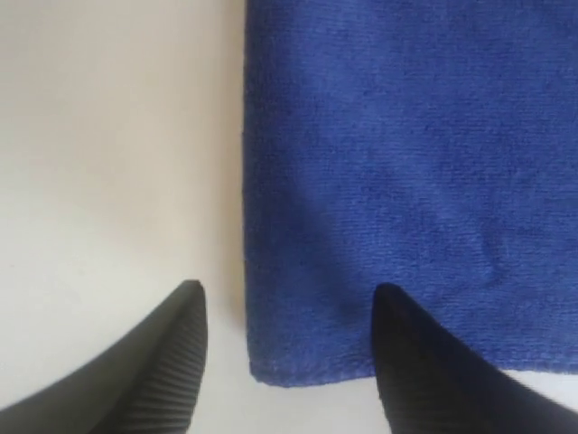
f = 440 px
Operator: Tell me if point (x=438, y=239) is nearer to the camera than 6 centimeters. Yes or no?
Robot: No.
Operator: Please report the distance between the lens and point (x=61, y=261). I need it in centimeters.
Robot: It's roughly 14.5 centimeters from the lens.
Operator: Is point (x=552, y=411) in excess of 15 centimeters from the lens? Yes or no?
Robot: No.
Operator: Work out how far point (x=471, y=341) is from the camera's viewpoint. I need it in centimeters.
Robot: 13.5 centimeters or so.
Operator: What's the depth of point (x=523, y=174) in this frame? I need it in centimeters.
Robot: It's 13.6 centimeters away.
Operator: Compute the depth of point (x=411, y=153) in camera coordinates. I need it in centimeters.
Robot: The camera is 13.4 centimeters from point (x=411, y=153).
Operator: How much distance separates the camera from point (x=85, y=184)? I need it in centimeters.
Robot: Point (x=85, y=184) sits about 14.1 centimeters away.
